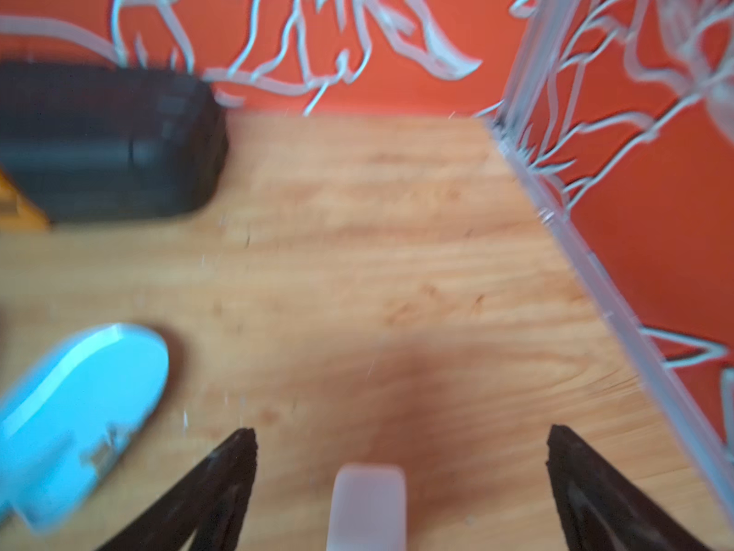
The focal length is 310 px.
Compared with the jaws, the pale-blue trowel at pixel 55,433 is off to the left.
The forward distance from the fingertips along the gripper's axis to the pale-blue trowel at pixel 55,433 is 1.8 in.
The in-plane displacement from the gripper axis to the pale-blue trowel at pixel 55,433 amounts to 7.4 in to the left and 2.3 in down.
